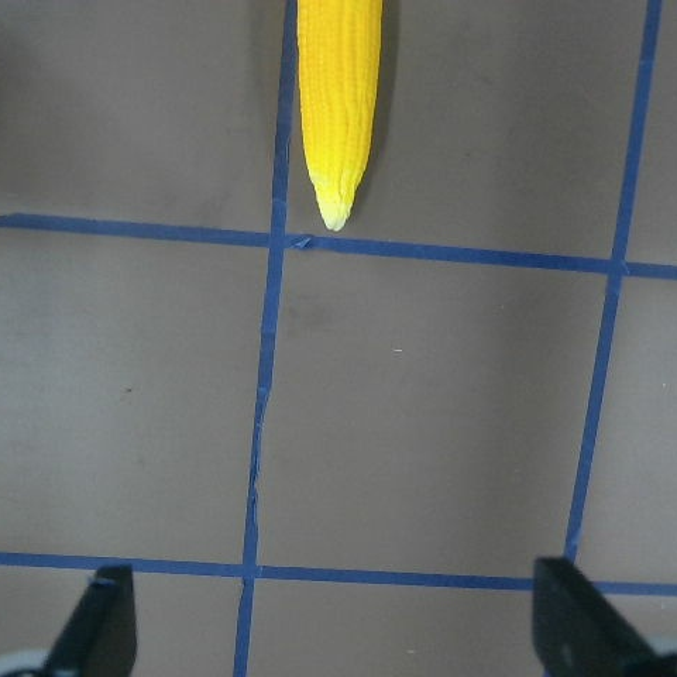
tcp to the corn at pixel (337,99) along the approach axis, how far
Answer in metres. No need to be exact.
0.24 metres
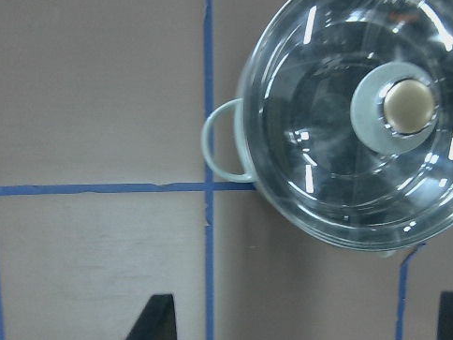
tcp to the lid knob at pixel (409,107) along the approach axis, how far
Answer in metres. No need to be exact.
0.17 metres
